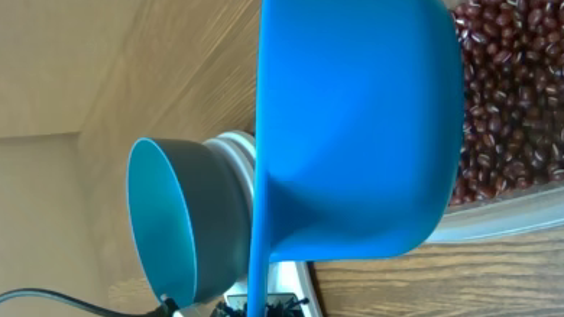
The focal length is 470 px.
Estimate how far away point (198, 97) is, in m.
0.55
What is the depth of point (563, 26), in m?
0.19
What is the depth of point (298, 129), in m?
0.10
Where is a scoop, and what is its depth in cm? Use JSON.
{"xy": [359, 48], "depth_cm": 9.8}
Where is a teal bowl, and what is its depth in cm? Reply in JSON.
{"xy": [188, 207], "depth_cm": 35.6}
